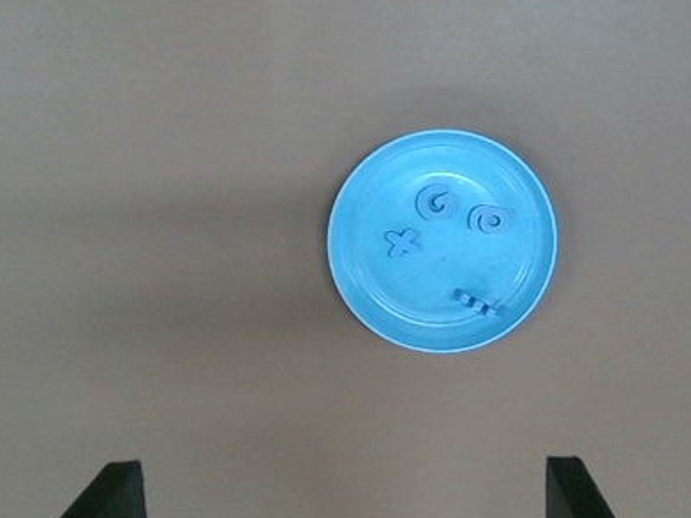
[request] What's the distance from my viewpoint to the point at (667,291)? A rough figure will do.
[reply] 60 centimetres
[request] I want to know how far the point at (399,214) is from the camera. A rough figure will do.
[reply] 60 centimetres
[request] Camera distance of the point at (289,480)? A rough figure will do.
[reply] 68 centimetres
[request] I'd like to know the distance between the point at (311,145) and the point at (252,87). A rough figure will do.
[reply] 7 centimetres
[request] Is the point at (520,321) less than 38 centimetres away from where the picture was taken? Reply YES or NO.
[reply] NO
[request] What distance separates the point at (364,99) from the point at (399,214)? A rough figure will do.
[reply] 10 centimetres
